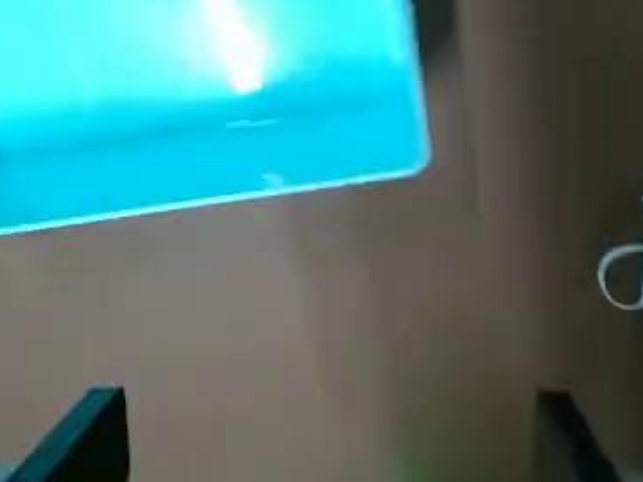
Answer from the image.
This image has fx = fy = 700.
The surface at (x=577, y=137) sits 18.0 in from the camera.
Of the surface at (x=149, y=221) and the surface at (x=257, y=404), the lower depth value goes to the surface at (x=149, y=221).
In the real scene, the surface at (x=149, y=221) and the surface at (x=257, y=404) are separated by 7.1 in, point to point.
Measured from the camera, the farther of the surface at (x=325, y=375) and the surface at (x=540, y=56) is the surface at (x=325, y=375).
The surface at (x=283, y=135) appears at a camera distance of 17.2 in.
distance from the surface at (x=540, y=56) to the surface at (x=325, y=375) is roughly 11.7 in
